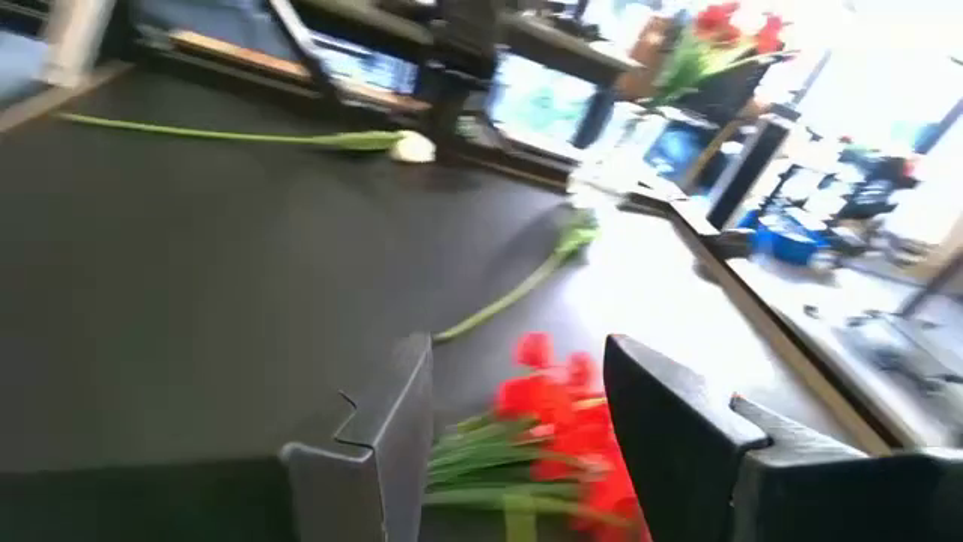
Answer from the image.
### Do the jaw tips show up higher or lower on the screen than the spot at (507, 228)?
Lower

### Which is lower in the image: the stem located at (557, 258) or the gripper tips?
The gripper tips

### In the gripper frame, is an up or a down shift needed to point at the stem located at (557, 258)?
Down

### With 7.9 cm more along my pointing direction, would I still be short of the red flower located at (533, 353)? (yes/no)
Yes

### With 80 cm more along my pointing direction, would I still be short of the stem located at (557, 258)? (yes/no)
No

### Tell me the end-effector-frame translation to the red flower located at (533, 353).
Right: 1.4 cm / down: 10.1 cm / forward: 17.7 cm

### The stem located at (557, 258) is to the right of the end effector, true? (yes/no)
Yes

